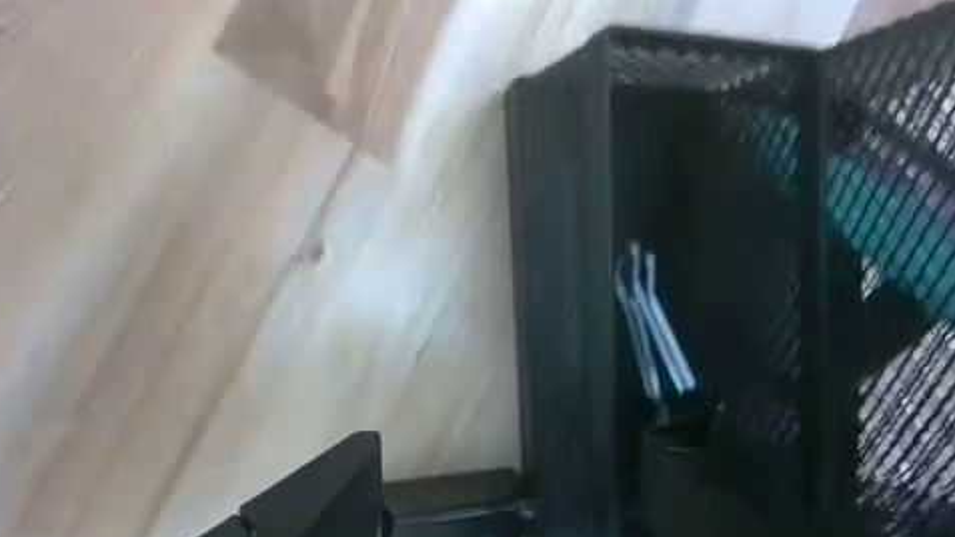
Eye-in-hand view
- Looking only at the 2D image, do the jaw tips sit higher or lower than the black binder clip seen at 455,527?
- Higher.
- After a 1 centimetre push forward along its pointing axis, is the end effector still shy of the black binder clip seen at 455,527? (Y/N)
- Y.
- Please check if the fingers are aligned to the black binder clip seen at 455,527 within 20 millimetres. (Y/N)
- N.
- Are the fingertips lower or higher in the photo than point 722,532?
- Higher.
